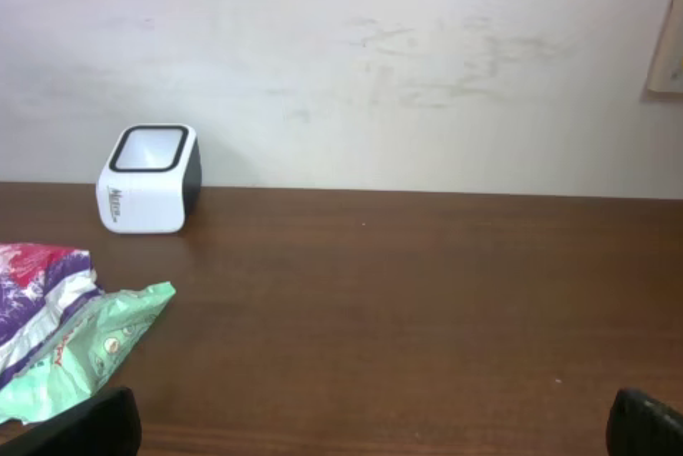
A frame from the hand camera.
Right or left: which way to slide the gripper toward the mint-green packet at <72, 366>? left
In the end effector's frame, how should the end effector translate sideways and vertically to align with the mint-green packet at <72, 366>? left: 18 cm, down: 12 cm
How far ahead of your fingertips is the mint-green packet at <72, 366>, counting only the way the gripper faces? 15 cm
